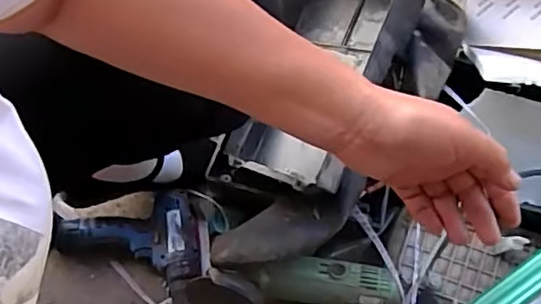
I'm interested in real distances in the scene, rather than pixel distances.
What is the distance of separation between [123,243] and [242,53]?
56.3cm

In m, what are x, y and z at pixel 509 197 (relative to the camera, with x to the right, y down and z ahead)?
(0.177, 0.034, 0.437)

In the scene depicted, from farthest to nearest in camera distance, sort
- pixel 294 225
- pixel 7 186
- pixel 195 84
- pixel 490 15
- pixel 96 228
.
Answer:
pixel 490 15, pixel 96 228, pixel 294 225, pixel 195 84, pixel 7 186

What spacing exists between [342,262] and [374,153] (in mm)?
424

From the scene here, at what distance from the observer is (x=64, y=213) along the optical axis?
0.88m

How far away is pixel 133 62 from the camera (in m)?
0.41

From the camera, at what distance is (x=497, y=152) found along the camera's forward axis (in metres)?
0.39

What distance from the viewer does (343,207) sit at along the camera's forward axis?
75.8 centimetres

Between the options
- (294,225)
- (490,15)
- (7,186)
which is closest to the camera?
(7,186)

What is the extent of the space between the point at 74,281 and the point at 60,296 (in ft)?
0.09

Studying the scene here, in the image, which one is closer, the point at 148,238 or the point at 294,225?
the point at 294,225

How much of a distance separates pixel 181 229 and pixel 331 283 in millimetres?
232

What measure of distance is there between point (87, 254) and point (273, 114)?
22.66 inches

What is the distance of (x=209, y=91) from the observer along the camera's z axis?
0.41 meters

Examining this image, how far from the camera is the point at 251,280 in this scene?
2.548 feet

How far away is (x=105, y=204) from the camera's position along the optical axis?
90.4 cm

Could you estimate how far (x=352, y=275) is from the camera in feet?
2.58

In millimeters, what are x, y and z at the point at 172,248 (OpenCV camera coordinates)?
(-141, 139, 855)

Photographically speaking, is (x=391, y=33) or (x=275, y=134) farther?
(x=275, y=134)

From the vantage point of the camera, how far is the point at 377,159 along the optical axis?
1.369 ft

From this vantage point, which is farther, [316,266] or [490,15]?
[490,15]

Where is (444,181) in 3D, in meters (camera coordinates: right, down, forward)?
(0.134, 0.023, 0.456)

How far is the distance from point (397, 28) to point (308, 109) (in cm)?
44.4
